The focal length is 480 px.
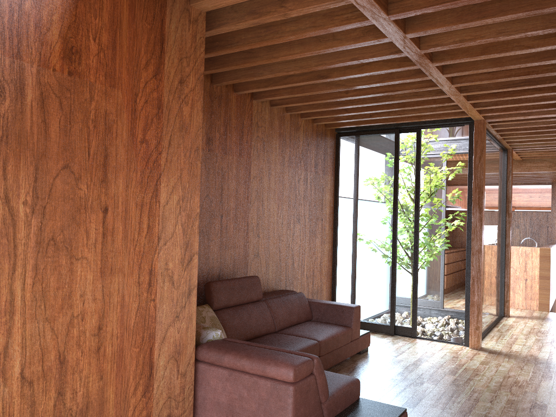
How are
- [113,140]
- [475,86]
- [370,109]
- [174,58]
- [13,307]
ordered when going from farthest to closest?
[370,109]
[475,86]
[174,58]
[113,140]
[13,307]

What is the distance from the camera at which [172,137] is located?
2321 mm

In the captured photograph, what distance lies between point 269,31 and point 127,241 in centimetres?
154

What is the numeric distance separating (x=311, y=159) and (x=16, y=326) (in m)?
3.86

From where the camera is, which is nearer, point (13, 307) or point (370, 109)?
point (13, 307)

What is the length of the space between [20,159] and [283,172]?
3.17 meters

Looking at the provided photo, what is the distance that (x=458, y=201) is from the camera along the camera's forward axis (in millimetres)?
10220

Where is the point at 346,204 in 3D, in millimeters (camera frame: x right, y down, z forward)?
(711, -80, 5627)

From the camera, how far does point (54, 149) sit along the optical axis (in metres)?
1.81

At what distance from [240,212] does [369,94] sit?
4.84ft

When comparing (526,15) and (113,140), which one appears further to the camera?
(526,15)

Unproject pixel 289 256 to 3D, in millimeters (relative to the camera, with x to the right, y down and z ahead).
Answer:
(38, 457, 4861)

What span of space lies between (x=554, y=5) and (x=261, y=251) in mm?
2937

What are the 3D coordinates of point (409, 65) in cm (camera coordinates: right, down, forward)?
(84, -99, 326)

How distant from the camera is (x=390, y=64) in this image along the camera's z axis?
3.33 meters

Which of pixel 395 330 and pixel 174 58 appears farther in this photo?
pixel 395 330

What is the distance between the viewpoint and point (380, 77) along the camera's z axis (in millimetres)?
3666

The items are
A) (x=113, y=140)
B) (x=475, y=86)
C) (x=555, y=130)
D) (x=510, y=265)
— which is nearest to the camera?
(x=113, y=140)

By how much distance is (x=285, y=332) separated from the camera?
13.0ft

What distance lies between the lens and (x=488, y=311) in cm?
565

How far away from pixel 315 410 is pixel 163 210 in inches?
48.6

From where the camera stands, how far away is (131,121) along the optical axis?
2.11 m

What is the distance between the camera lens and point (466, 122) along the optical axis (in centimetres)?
496
